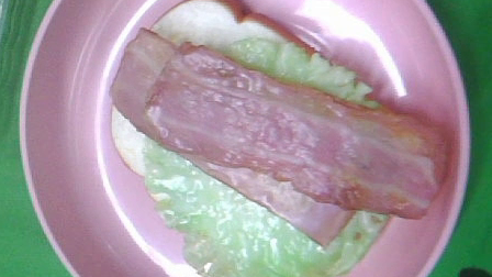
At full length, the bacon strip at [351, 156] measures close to 13cm.
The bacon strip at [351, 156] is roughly 4cm across.
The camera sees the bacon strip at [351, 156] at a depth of 24cm.
